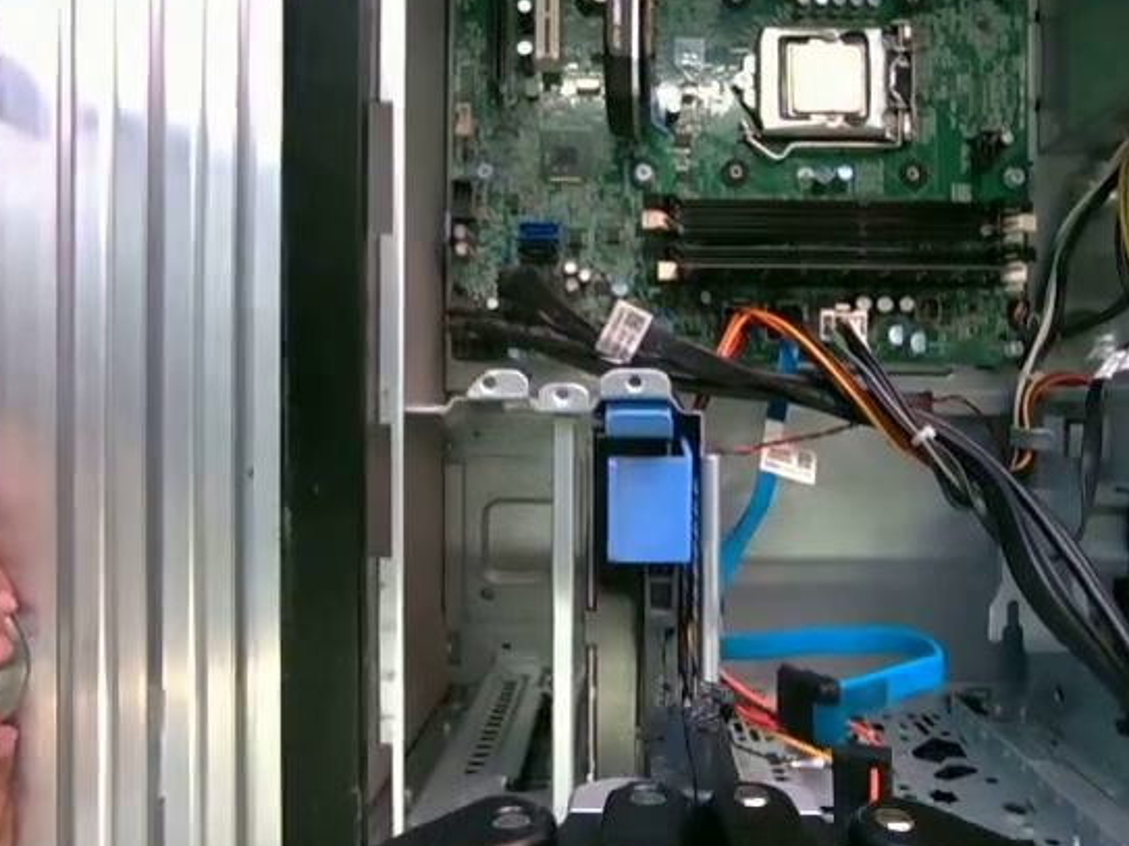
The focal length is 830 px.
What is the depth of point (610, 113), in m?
0.298
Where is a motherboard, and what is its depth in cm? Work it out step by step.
Location: (724, 107)
Edges: (452, 139), (1028, 139)
Size in pixels = 1028 - 452 = 576 px
Physical size ≈ 24.3 cm
Depth = focal length × physical size / size in pixels = 830 × 24.3 / 576 = 35.0 cm
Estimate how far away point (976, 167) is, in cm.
34.3
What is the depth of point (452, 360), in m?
0.349
